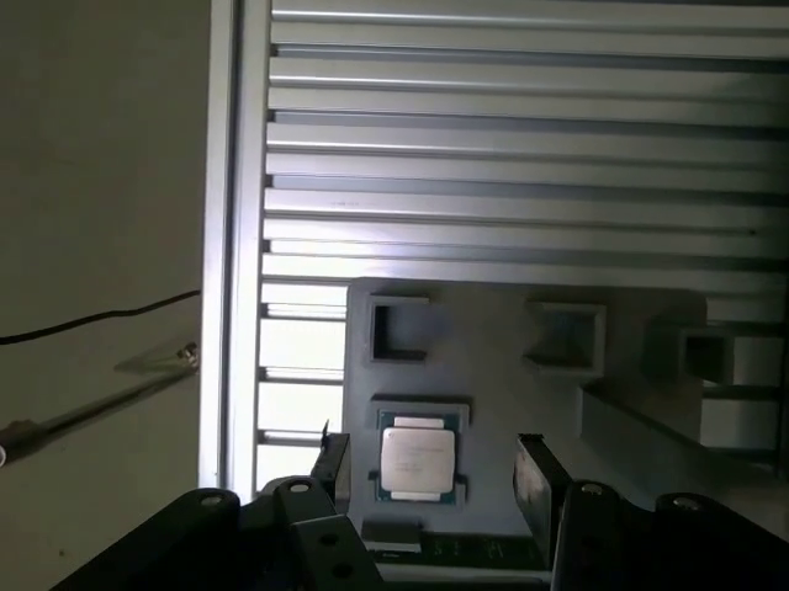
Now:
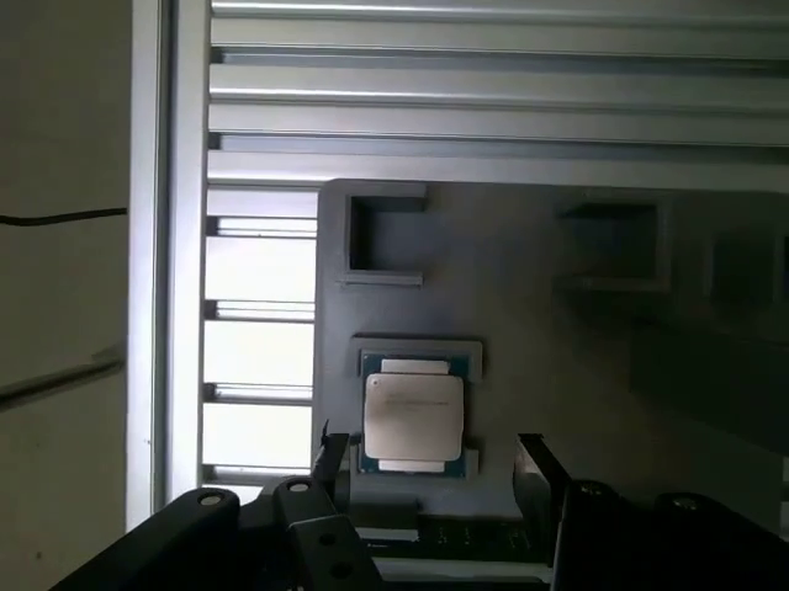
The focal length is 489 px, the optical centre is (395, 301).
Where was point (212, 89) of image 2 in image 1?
[266, 207]
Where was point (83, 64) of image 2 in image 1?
[108, 94]
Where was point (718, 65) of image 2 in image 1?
[651, 194]
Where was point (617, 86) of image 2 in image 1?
[575, 209]
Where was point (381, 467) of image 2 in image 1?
[393, 496]
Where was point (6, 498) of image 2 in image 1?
[31, 498]
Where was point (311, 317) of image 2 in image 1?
[341, 379]
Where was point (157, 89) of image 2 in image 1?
[224, 206]
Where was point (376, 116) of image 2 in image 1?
[391, 229]
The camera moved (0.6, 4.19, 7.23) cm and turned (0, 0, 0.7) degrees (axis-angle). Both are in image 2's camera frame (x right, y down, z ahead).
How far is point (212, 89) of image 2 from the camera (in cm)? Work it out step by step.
Same point in image 1: (266, 207)
Lens distortion: small
With the camera's turn undone = (266, 207) rotated by (0, 0, -0.7) degrees = (265, 209)
Disparity in y = 209 - 89 = 120 px
Pixels from centre = 209 - 301 = -92 px
Depth = (focal length * move down - pixels from centre * move ahead) / disparity = (489 * 4.19 - (-92) * 7.23) / 120 = (2048.91 - (-665.16)) / 120 = 2714.07 / 120 = 22.6 cm
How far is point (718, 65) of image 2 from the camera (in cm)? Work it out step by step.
Same point in image 1: (651, 194)
Lens distortion: small
With the camera's turn undone = (651, 194) rotated by (0, 0, -0.7) degrees = (650, 191)
Disparity in y = 191 - 65 = 126 px
Pixels from centre = 191 - 301 = -110 px
Depth = (focal length * move down - pixels from centre * move ahead) / disparity = (489 * 4.19 - (-110) * 7.23) / 126 = (2048.91 - (-795.3)) / 126 = 2844.21 / 126 = 22.6 cm
